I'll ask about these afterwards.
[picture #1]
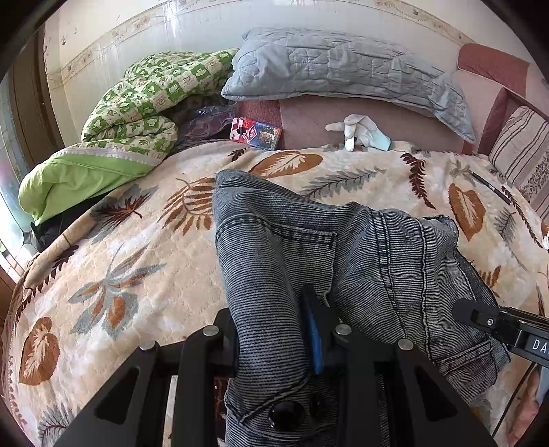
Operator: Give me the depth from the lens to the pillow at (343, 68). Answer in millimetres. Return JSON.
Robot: {"value_mm": 300}
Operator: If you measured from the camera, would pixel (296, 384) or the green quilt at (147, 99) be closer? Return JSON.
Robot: {"value": "pixel (296, 384)"}
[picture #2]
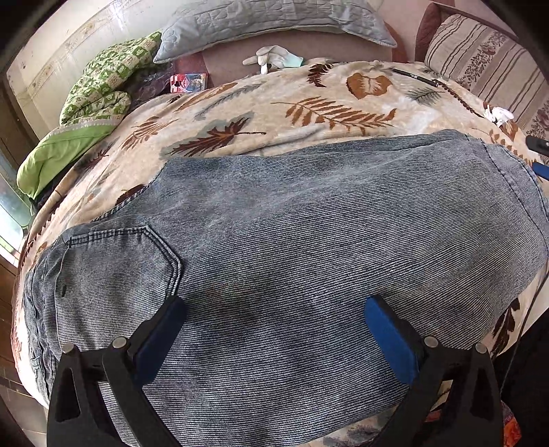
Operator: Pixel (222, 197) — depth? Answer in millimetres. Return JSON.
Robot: {"value_mm": 160}
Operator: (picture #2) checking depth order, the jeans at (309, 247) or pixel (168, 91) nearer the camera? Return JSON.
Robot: {"value": "jeans at (309, 247)"}
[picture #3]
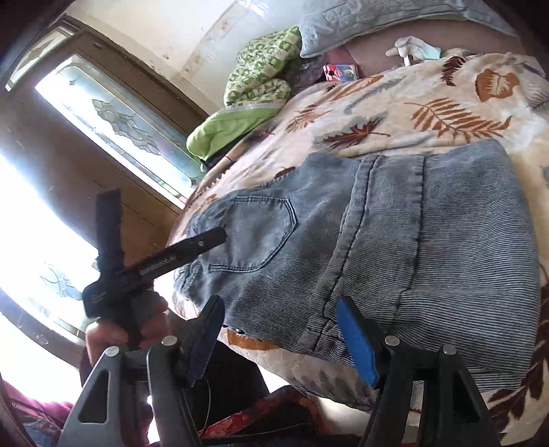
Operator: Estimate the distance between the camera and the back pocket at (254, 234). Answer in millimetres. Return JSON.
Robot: {"value_mm": 258}
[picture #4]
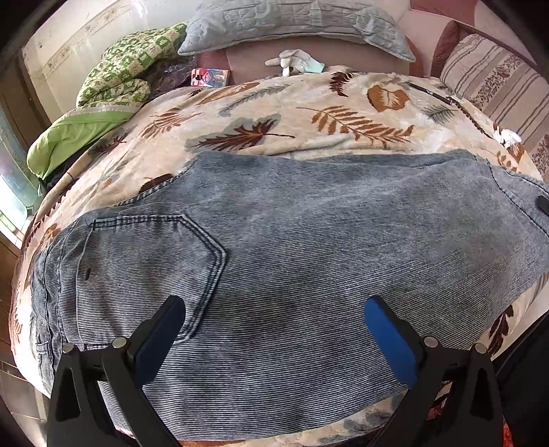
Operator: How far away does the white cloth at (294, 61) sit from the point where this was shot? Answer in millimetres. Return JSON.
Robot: {"value_mm": 451}
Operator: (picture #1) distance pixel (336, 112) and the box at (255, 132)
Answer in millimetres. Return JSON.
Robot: {"value_mm": 198}
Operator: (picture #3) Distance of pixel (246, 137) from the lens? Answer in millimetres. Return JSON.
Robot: {"value_mm": 626}
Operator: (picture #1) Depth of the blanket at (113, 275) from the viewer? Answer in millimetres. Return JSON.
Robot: {"value_mm": 217}
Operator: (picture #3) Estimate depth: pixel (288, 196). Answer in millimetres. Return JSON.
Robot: {"value_mm": 267}
